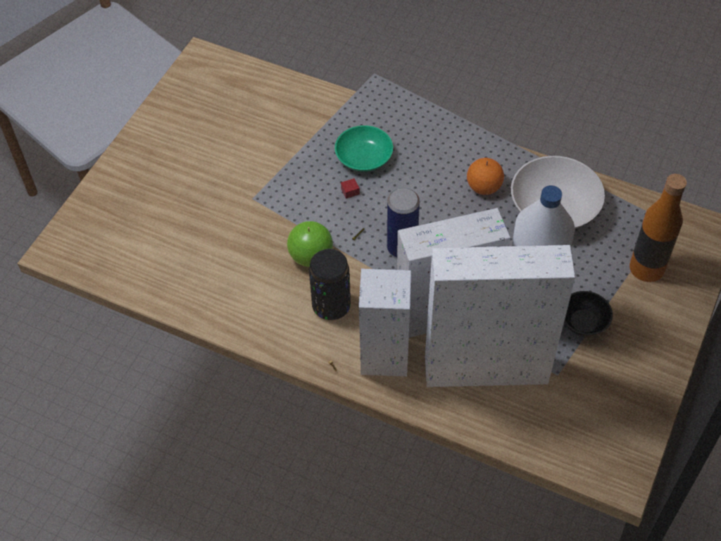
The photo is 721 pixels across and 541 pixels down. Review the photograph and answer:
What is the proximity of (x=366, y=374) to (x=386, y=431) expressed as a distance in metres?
1.02

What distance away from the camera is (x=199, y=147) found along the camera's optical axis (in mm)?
2086

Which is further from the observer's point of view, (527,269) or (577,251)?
(577,251)

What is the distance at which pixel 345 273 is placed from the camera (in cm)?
178.2

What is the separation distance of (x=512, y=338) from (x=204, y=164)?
70.4cm

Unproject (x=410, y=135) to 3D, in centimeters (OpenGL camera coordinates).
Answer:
(9.3, 25.0, -209.6)

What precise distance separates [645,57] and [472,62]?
21.18 inches

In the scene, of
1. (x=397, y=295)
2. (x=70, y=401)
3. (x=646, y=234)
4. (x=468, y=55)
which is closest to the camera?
(x=397, y=295)

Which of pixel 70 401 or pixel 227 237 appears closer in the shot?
pixel 227 237

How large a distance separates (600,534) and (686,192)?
1.08 meters

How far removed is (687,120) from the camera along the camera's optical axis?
11.065 ft

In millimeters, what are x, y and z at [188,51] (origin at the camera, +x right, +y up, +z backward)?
(-340, 433, -2230)

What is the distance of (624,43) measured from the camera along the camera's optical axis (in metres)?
3.56

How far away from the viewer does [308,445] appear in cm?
278.1

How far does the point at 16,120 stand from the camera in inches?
109.99

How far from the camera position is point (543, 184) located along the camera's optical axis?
6.607 feet

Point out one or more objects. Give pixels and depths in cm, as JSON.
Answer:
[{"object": "bottle", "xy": [659, 232], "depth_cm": 179.3}, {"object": "bowl", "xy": [567, 177], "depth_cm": 201.0}]

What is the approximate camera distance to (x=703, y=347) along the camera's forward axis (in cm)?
212.6
